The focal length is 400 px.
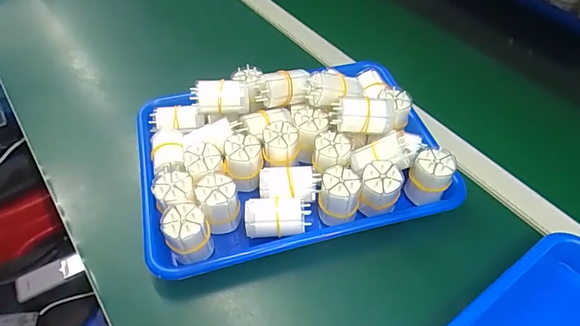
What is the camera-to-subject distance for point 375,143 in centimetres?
42.8

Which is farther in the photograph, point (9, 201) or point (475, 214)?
point (9, 201)

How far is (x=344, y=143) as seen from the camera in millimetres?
422

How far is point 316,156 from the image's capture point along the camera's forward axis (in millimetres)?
424

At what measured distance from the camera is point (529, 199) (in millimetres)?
451

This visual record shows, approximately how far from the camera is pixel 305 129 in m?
0.44

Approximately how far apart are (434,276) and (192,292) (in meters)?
0.24

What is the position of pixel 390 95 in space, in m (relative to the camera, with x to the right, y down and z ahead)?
(0.116, -0.078, 0.466)

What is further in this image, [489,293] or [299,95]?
[299,95]

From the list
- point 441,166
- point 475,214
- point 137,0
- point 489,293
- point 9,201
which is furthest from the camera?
point 137,0

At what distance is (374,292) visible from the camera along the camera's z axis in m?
0.39

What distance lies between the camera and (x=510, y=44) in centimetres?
78.2

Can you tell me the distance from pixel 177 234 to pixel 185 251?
0.082 feet

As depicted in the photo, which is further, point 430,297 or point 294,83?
point 294,83

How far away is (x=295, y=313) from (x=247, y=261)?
0.07 metres

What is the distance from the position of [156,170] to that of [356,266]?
230mm

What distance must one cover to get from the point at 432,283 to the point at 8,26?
112.5 centimetres

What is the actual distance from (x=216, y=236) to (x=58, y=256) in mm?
468

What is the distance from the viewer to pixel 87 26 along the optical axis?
0.98m

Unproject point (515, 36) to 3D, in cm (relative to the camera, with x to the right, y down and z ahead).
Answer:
(42.9, -24.1, 76.8)

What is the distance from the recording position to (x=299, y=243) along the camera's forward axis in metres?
0.39

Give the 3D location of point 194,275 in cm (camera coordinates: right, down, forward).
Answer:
(-8.8, 10.3, 37.0)

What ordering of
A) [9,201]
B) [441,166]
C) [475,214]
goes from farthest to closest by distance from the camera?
[9,201] > [475,214] > [441,166]
